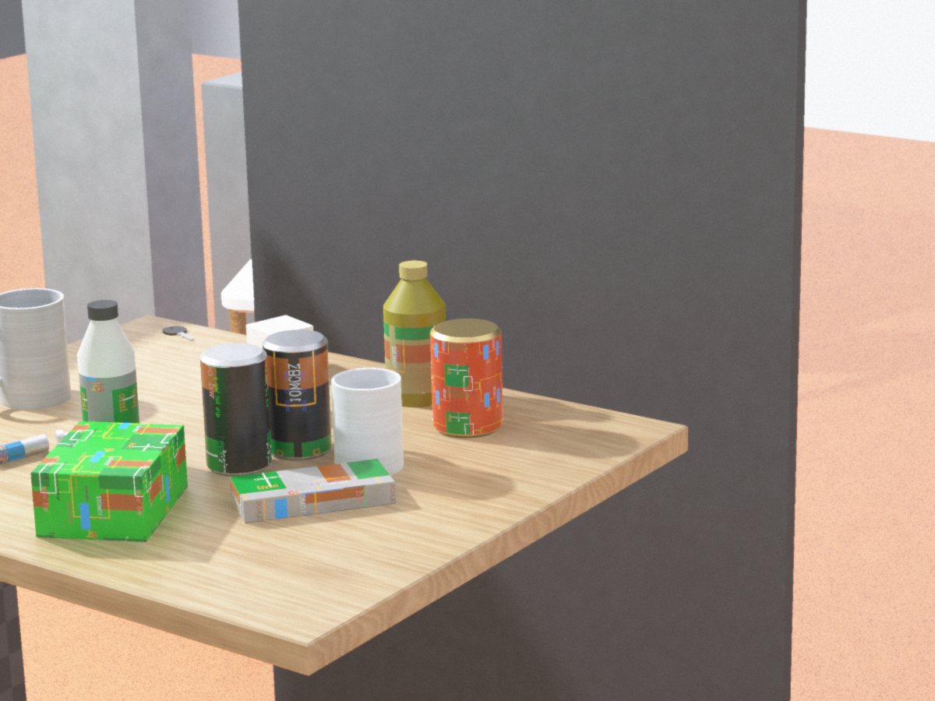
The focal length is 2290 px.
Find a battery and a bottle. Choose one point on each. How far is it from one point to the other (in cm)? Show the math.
Battery: pixel (23, 449), depth ≈ 234.3 cm
Bottle: pixel (107, 368), depth ≈ 227.4 cm
Difference in the image plane ≈ 12.7 cm
Depth difference = 234.3 − 227.4 = 6.9 cm
Distance = √(difference in the image plane² + depth difference²) = √(12.7² + 6.9²) = 14.5 cm
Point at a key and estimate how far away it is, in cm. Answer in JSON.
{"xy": [178, 332], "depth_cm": 274.5}
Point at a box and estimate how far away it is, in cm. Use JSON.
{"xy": [110, 481], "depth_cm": 211.8}
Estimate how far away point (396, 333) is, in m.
2.456
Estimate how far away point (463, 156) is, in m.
2.745
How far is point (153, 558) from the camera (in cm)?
209.6
